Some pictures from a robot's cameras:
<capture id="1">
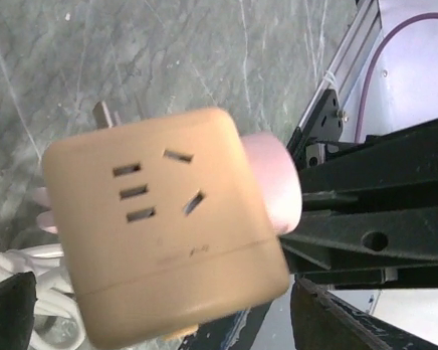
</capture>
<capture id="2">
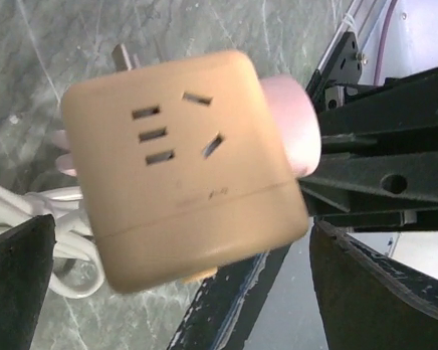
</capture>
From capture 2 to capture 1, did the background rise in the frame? no
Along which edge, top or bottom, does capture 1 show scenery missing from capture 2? top
